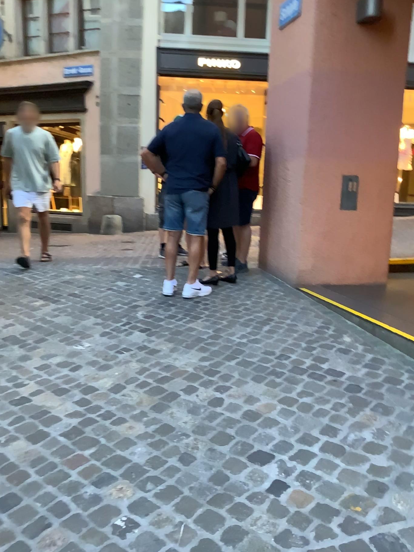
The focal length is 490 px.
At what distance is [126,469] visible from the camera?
6.38 ft

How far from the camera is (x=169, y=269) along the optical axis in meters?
4.31

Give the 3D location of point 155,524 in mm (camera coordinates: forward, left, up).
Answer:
(1653, 173, -842)

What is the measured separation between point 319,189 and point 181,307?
166cm

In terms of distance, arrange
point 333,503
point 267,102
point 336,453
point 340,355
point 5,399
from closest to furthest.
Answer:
point 333,503 < point 336,453 < point 5,399 < point 340,355 < point 267,102

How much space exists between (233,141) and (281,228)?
94 cm

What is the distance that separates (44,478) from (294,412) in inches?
44.7

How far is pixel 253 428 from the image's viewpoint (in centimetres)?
219

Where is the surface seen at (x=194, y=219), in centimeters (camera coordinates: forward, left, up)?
(439, 11, 51)

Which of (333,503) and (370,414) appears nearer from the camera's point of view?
(333,503)

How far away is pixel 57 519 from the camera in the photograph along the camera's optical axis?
5.57ft

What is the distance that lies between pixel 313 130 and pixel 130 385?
109 inches

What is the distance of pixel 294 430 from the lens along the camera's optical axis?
7.08 ft

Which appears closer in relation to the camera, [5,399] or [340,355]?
[5,399]

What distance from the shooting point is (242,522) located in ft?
5.39

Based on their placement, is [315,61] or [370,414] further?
[315,61]

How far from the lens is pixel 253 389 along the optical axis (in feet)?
8.32

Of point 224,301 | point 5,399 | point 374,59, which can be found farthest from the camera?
point 374,59

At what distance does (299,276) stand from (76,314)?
6.53 ft

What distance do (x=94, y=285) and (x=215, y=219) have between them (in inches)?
51.1

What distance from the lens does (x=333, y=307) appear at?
370cm

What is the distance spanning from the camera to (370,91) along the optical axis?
14.1ft

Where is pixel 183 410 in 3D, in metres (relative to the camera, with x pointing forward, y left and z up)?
(2.37, 0.12, -0.65)
